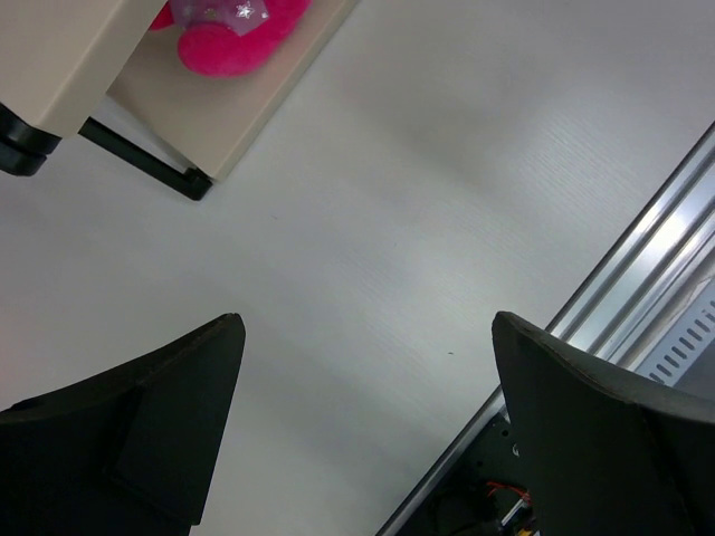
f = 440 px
Is point (305, 507) in excess of 24 inches from the lens? No
distance from camera to point (571, 24) in inches? ~15.5 inches
Taking depth into account, what's the distance between point (608, 491) and point (305, 507) in inches? ~17.1 inches
Not the pixel distance, the real one: how far is point (571, 24) from point (656, 209) in inches? ~7.4 inches
